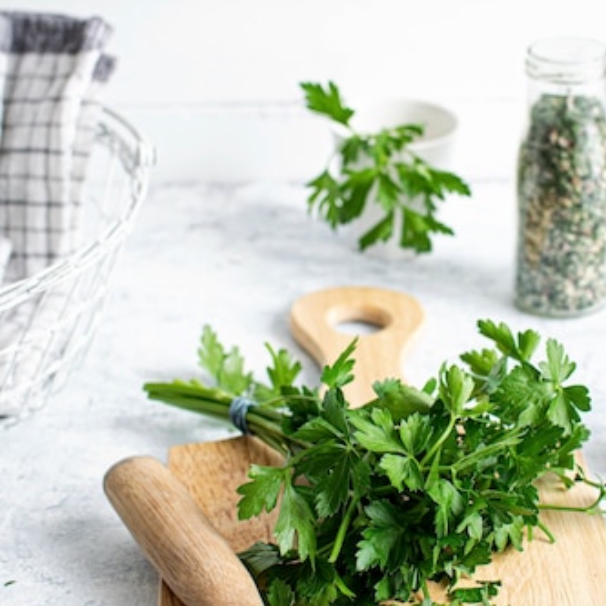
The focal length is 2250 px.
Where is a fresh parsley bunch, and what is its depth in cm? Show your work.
Position in the image: (401, 466)
Edge pixels: (241, 488), (583, 441)
Apparent size = √((583 − 241)² + (488 − 441)²) = 345 px
Actual size ≈ 14.8 cm
Distance from the camera = focal length × actual size ÷ apparent size = 2250 × 14.8 ÷ 345 = 96.5 cm
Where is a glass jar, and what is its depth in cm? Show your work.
Position in the image: (566, 181)
Edge pixels: (566, 315), (570, 39)
Apparent size = √((570 − 566)² + (315 − 39)²) = 276 px
Actual size ≈ 14.4 cm
Distance from the camera = focal length × actual size ÷ apparent size = 2250 × 14.4 ÷ 276 = 117.4 cm
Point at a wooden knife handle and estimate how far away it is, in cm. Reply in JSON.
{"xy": [182, 543], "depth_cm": 95.9}
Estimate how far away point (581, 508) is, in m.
1.009
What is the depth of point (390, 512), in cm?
94.9
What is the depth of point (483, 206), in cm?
134.8
